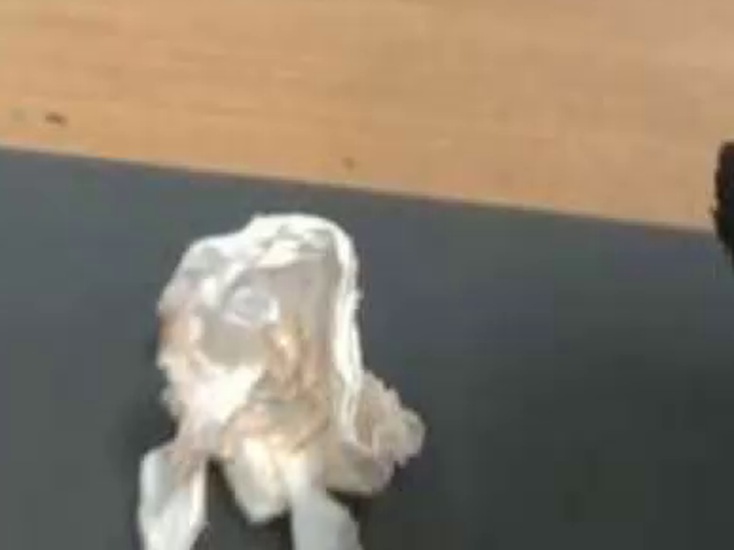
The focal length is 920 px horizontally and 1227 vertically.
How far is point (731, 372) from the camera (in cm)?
25.3
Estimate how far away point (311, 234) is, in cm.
20.4
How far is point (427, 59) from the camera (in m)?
0.355
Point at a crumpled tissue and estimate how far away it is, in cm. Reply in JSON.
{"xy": [262, 401], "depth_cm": 21.2}
